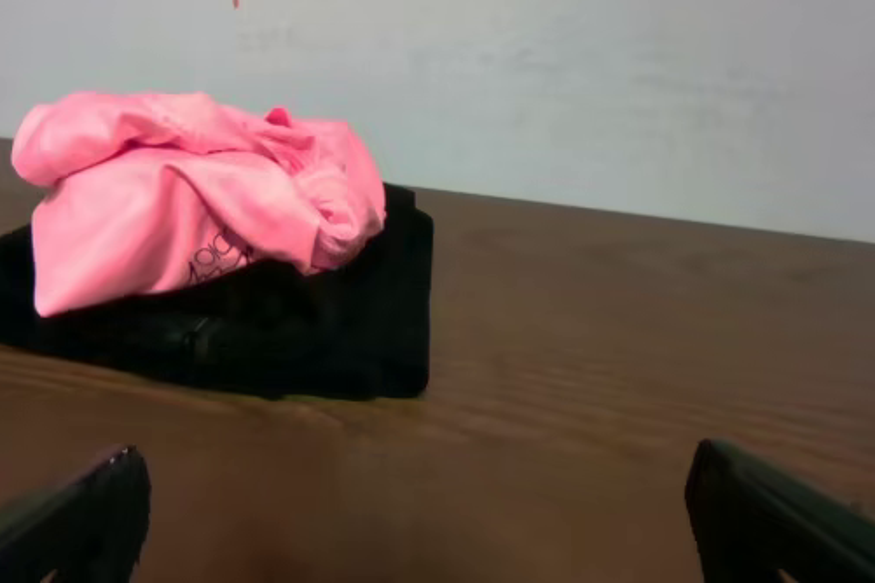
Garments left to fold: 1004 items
(1) Figure out the distance from the fingertips to the pink T-shirt at (186, 191). I need it in m.
Solution: 0.227 metres
(2) To grab the black cloth at (316, 313), do I steer left or right?
Solution: Left
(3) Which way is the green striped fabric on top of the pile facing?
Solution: The fabric on top is plain pink with some dark lettering, not green and striped.
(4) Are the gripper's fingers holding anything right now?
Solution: No, the gripper's fingers are apart with nothing between them.
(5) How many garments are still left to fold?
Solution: 1004 items
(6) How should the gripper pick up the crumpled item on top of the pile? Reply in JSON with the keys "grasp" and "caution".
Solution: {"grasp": "pinch a raised fold near the middle and lift straight up", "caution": "avoid catching the dark item underneath"}
(7) Robot self-check: advance 0.3 metres in gripper direction; still short of the black cloth at (316, 313)? Write 1 for yes and 0 for no.
Solution: 0
